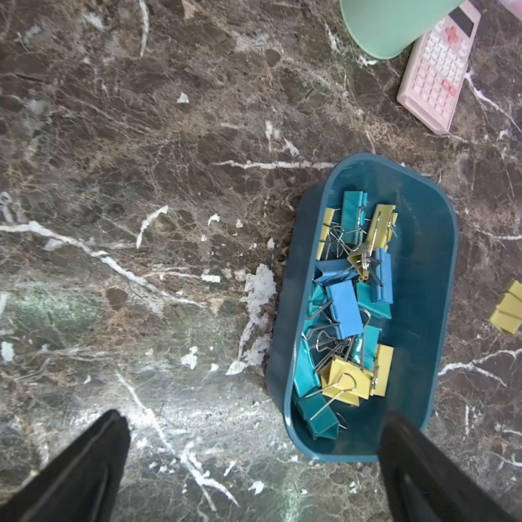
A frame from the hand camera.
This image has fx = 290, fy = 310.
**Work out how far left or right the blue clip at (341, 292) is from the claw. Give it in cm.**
8.9 centimeters to the right.

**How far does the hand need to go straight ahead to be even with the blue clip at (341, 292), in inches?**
7.2 inches.

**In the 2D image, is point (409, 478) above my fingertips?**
No.

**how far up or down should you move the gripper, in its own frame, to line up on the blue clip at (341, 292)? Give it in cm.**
7.0 centimeters down.

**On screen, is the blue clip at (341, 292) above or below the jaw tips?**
Above.

